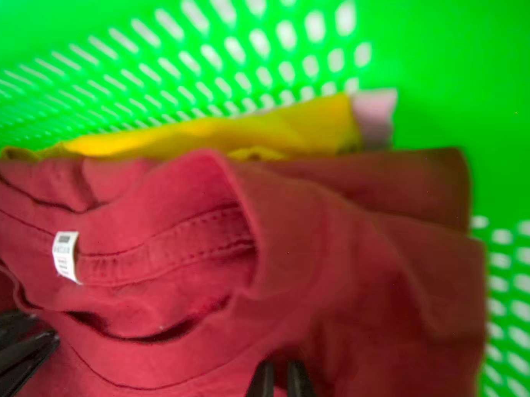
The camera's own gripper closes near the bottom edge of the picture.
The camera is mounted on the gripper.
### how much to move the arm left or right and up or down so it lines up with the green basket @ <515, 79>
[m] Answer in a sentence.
Move the gripper 0.057 meters right and 0.090 meters up.

